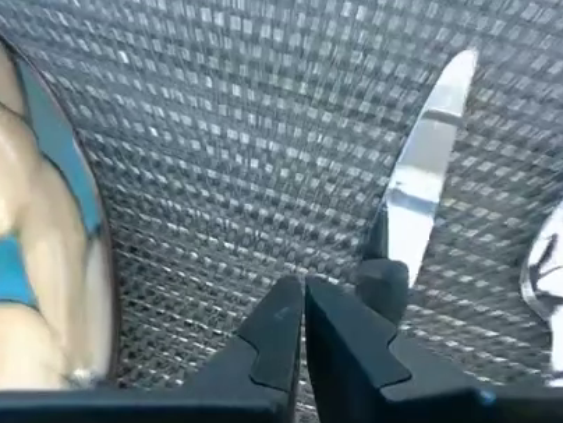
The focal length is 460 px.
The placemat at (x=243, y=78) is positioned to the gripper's left.
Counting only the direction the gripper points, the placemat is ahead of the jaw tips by 6.5 centimeters.
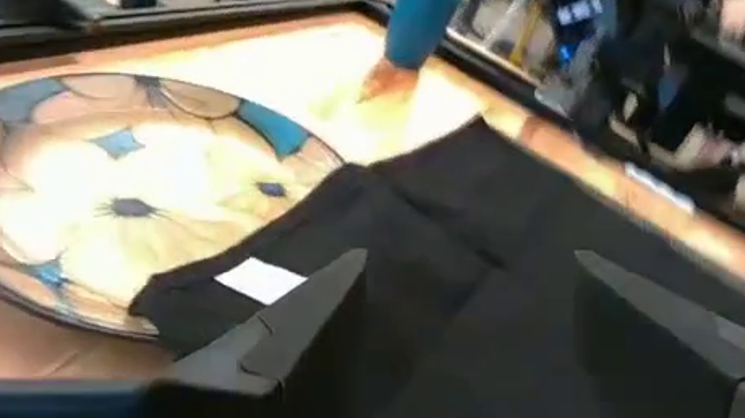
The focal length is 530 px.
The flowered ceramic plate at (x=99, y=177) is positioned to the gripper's left.
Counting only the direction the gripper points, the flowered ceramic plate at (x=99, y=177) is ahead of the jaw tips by 14.8 centimeters.
